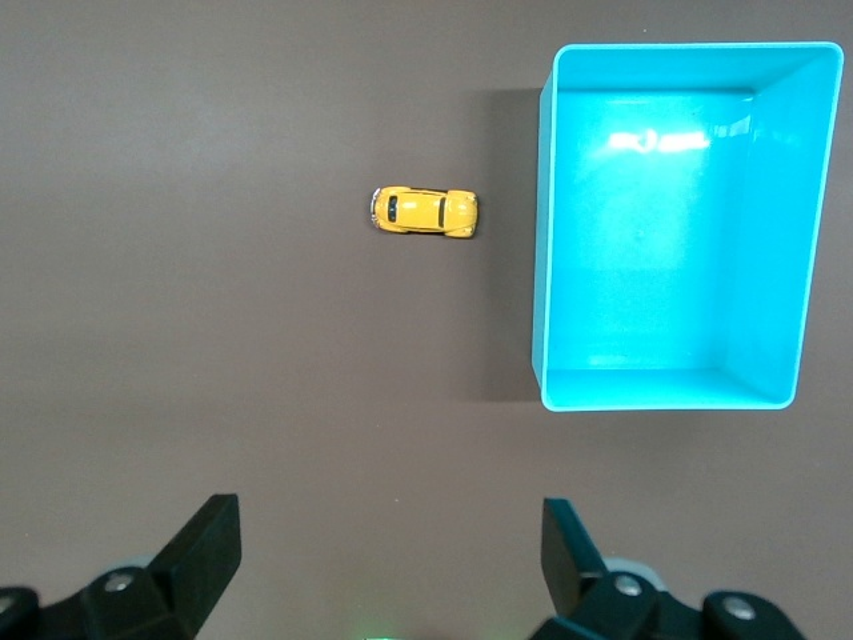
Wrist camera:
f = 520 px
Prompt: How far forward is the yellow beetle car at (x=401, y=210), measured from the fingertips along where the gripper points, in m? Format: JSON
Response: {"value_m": 0.405}

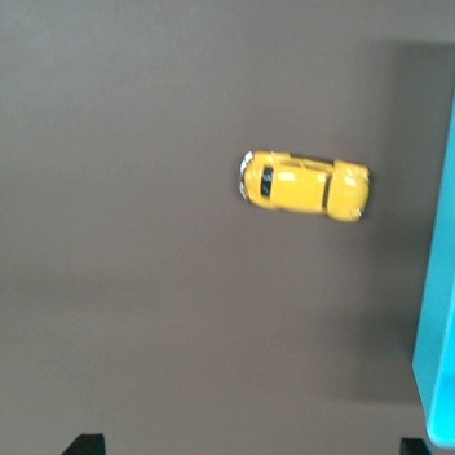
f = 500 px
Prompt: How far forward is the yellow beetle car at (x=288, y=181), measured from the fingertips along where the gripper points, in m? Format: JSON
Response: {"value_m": 0.256}

